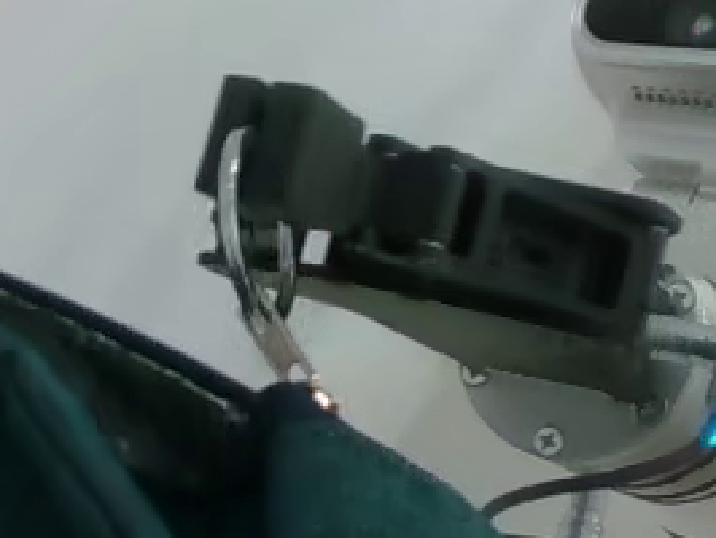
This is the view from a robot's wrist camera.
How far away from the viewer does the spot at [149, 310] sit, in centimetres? 94.0 centimetres.
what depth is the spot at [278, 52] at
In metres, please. 0.880 metres.
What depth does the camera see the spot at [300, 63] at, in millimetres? 908 millimetres.
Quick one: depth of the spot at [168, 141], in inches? 32.9 inches.
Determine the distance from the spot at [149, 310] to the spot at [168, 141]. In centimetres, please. 13.9 centimetres.
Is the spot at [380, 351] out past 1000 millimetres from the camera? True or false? True.
